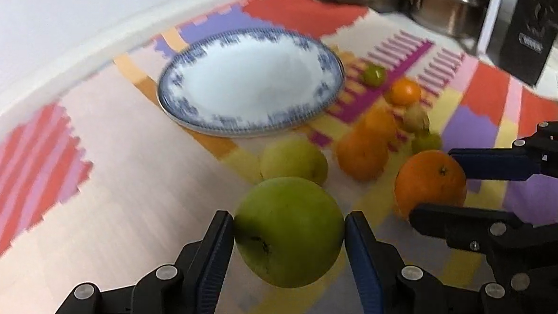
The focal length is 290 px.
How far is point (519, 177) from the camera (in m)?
0.122
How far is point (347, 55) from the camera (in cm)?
38.0
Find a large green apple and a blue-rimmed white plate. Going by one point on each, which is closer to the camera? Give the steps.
Large green apple: pixel (290, 230), depth ≈ 10.6 cm
Blue-rimmed white plate: pixel (252, 81), depth ≈ 33.3 cm
Compare the depths: 10.6 < 33.3
Answer: large green apple
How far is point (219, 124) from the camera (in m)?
0.271
